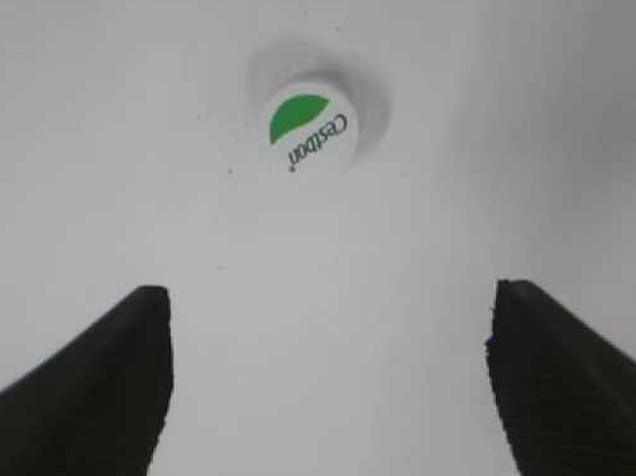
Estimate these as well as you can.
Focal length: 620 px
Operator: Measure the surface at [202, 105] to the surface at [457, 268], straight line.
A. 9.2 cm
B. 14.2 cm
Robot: A. 9.2 cm
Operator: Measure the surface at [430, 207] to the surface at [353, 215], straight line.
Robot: 2.4 cm
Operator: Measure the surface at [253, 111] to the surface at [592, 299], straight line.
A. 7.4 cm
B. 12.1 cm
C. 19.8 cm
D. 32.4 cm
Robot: B. 12.1 cm
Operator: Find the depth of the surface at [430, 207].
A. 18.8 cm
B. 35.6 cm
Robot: A. 18.8 cm
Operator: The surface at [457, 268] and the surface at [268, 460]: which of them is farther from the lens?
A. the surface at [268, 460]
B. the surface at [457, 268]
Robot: A. the surface at [268, 460]
